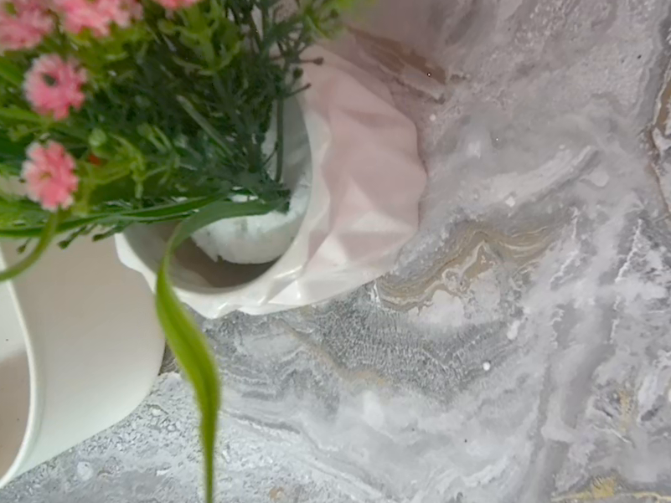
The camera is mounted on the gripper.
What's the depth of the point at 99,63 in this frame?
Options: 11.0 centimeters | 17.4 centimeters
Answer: 11.0 centimeters
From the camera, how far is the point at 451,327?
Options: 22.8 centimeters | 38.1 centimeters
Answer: 22.8 centimeters
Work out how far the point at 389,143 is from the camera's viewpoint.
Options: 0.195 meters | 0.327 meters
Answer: 0.195 meters
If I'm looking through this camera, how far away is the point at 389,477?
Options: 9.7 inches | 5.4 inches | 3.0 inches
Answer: 9.7 inches
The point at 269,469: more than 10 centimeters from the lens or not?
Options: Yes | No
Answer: Yes
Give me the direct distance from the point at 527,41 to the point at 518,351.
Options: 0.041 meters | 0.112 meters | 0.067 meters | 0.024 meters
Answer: 0.112 meters
